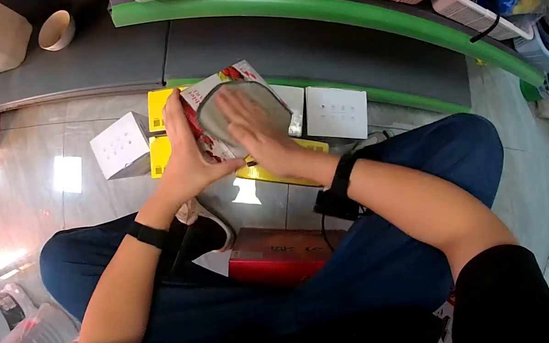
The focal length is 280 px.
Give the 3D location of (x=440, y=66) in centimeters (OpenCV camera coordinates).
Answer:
(56.1, -35.4, 78.0)

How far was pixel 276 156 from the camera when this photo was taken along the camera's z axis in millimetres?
413

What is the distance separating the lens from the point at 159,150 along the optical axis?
0.599 meters

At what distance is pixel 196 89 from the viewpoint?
0.442 metres

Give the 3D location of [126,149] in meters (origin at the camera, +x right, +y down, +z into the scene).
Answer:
(-0.355, -0.058, 0.614)

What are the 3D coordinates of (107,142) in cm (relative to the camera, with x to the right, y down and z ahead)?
(-41.2, -7.8, 61.2)

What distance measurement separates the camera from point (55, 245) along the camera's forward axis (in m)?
0.344

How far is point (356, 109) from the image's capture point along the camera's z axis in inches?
25.10

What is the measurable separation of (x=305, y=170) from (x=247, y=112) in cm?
14.8

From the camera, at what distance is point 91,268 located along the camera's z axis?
336 mm

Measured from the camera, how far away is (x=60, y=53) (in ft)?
2.280

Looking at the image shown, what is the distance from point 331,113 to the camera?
0.636 m

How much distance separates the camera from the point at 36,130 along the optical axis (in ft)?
2.768

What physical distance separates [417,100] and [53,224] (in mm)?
1430

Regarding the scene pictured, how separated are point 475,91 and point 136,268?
125.3 centimetres
